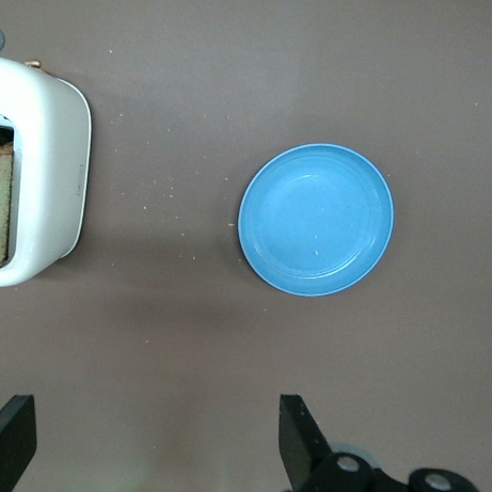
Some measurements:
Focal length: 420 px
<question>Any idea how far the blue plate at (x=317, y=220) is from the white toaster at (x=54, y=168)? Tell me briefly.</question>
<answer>~13.2 inches</answer>
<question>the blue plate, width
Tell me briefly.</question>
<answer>My estimate is 7.9 inches.</answer>
